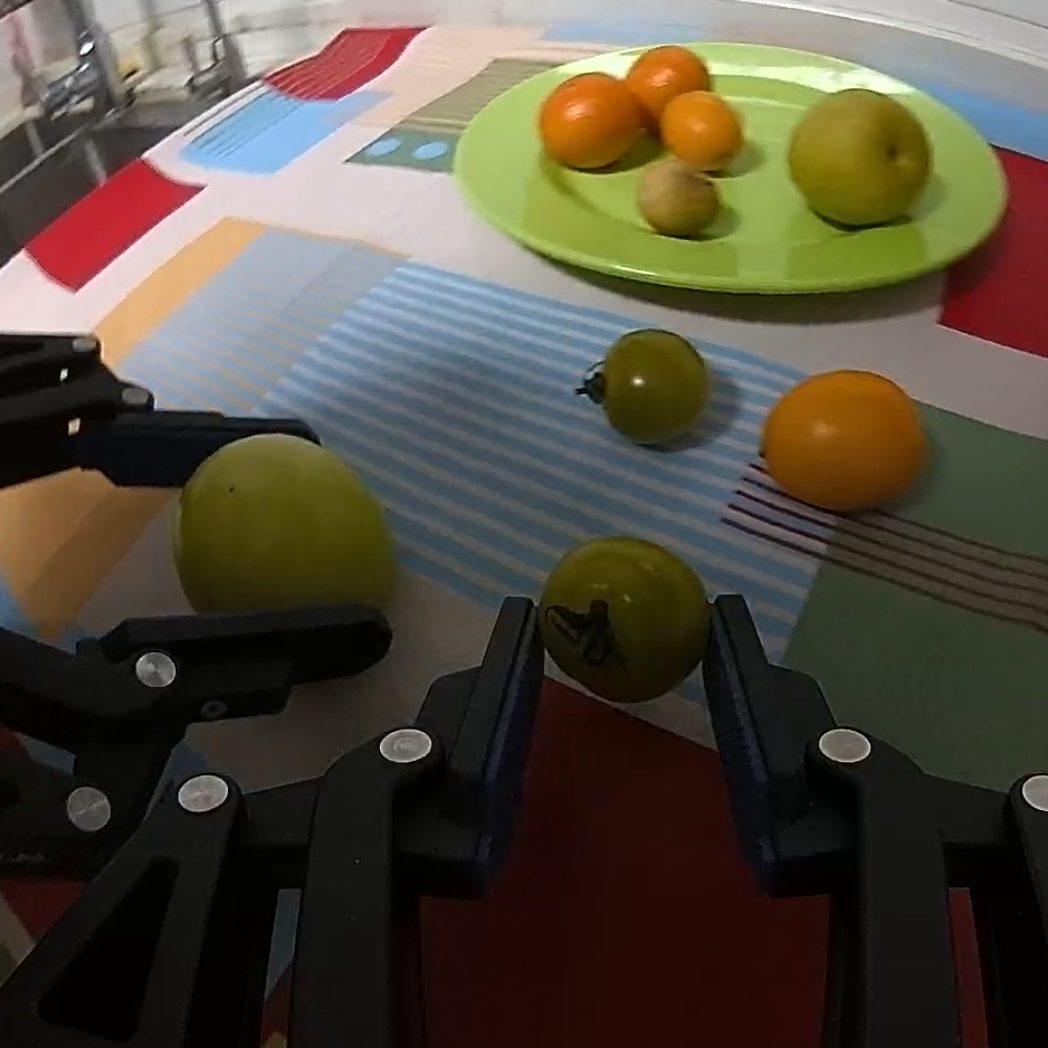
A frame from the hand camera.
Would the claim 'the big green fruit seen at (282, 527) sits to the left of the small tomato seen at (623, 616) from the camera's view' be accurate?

yes

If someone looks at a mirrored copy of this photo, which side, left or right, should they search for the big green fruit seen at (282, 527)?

right

